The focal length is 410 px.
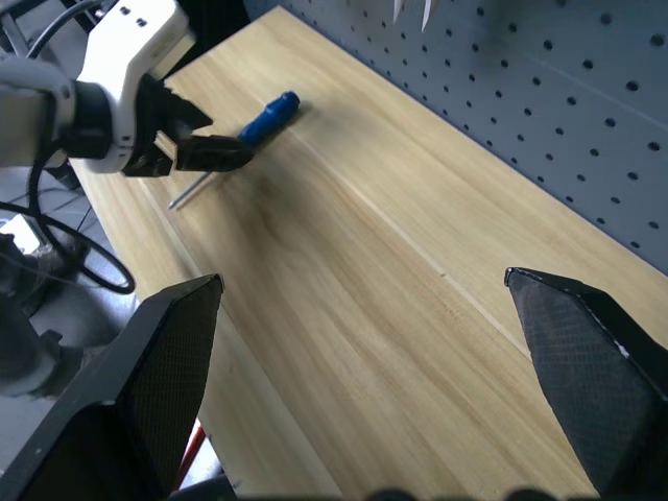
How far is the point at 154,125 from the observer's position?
279 mm

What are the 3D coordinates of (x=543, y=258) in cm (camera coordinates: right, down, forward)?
(14.3, 0.4, 27.5)

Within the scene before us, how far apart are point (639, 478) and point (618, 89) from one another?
208mm

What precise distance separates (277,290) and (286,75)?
236 mm

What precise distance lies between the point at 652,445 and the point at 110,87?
29.2 cm

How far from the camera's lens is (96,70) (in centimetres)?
25.0

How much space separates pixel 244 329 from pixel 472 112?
0.235m

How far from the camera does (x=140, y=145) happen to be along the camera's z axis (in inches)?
10.77

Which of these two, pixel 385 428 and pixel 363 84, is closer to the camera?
pixel 385 428

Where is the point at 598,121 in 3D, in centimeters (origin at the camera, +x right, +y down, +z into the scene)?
(14.9, -7.2, 22.6)

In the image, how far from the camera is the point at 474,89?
0.295 meters

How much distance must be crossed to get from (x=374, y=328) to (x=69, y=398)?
0.228 metres

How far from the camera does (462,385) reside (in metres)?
0.250

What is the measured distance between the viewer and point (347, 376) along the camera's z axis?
26.6cm

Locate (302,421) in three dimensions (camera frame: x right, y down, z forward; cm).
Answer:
(-1.7, 10.7, 25.9)

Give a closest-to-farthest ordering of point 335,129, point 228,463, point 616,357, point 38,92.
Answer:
point 616,357 → point 38,92 → point 228,463 → point 335,129

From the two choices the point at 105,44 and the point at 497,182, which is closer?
the point at 105,44

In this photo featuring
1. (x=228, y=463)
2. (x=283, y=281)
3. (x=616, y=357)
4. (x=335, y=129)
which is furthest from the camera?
(x=335, y=129)

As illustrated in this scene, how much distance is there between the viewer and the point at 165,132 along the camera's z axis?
291 millimetres

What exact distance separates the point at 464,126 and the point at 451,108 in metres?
0.019

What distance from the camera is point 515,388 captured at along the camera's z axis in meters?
0.244

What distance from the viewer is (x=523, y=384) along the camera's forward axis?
0.244 m

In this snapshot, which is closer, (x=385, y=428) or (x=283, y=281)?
(x=385, y=428)
